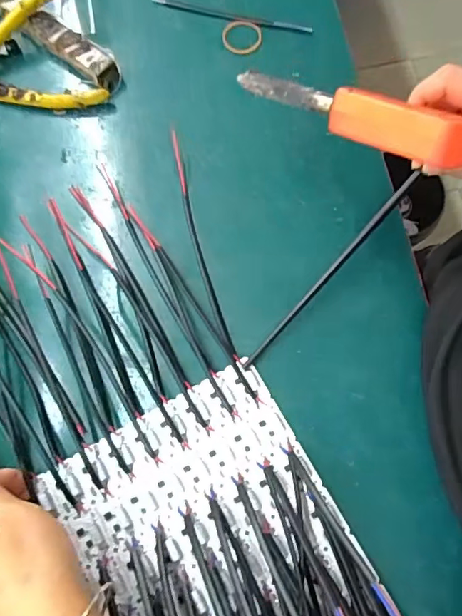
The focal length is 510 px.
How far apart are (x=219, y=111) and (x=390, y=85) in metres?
1.105

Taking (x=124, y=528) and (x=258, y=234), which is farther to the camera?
(x=258, y=234)

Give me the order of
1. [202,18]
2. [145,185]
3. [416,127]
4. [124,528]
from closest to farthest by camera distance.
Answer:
1. [416,127]
2. [124,528]
3. [145,185]
4. [202,18]

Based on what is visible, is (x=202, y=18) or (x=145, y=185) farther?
(x=202, y=18)

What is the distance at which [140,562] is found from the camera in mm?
332

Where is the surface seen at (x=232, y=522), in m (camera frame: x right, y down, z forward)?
(0.003, 0.144, 0.331)

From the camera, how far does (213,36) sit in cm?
46.4

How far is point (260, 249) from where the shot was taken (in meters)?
0.399

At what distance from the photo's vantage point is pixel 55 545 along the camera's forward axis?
0.926 feet

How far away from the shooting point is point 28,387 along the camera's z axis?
38.5 centimetres

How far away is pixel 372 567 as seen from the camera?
31.1cm

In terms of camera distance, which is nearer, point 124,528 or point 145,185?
point 124,528

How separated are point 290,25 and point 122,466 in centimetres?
39.1

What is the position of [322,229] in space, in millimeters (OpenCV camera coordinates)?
(75, -60, 395)

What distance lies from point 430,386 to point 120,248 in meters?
0.252

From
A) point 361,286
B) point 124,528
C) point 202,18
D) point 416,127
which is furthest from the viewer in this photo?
point 202,18

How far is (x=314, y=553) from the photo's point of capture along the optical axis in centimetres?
31.5

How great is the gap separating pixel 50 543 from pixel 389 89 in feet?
4.689

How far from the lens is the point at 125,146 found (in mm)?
435

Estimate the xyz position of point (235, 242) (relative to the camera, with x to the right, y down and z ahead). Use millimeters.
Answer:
(8, -49, 403)

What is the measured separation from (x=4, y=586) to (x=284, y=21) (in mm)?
465

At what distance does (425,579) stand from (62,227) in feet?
1.189

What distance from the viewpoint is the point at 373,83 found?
1370 millimetres
